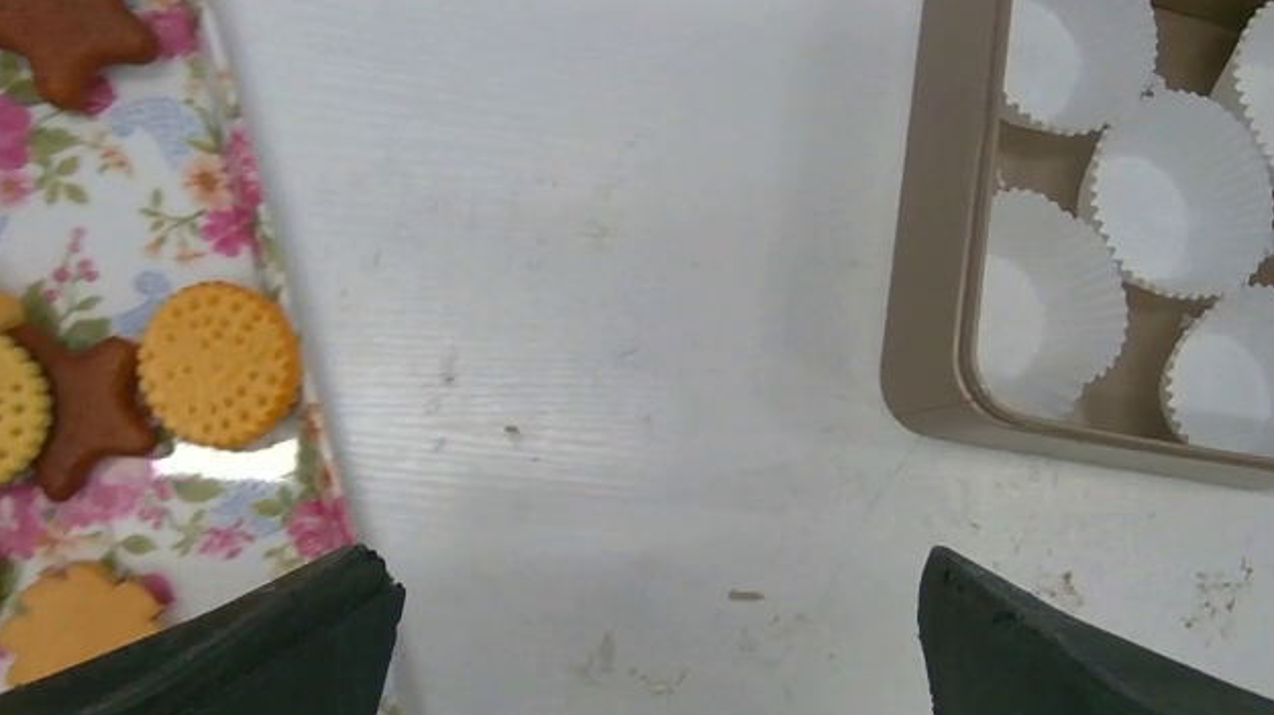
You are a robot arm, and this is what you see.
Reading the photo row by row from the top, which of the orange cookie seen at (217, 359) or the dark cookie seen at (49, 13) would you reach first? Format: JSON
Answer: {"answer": "the dark cookie"}
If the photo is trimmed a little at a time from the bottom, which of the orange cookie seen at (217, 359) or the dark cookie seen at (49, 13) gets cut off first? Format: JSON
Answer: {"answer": "the orange cookie"}
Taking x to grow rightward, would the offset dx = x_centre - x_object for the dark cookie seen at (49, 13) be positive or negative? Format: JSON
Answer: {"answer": "positive"}
